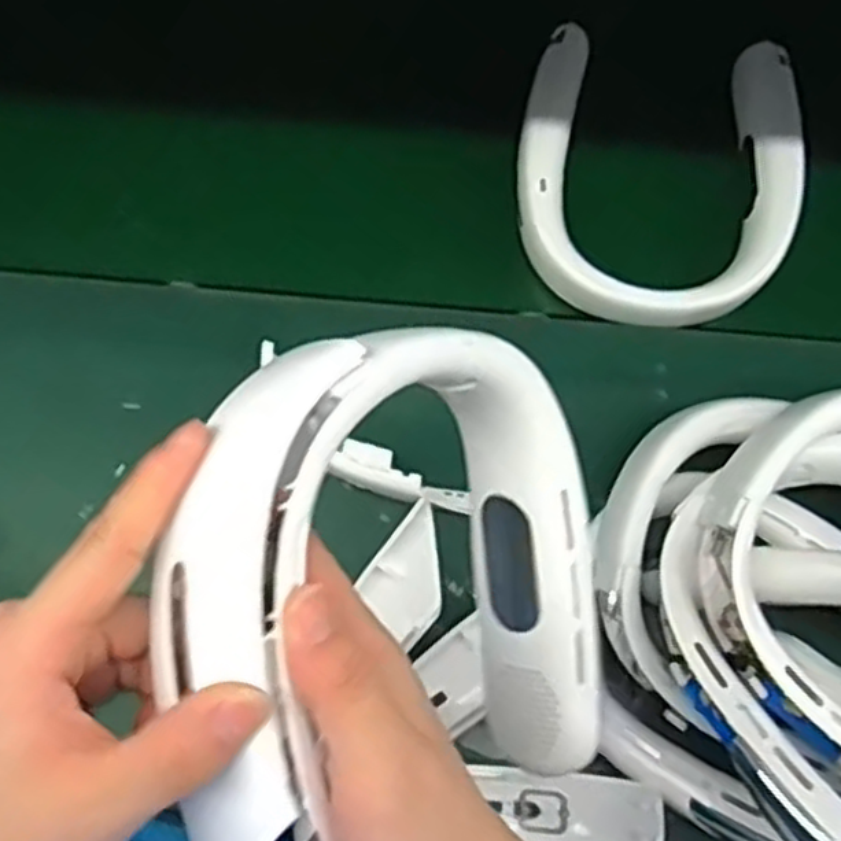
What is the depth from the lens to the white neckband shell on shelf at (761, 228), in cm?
63.1
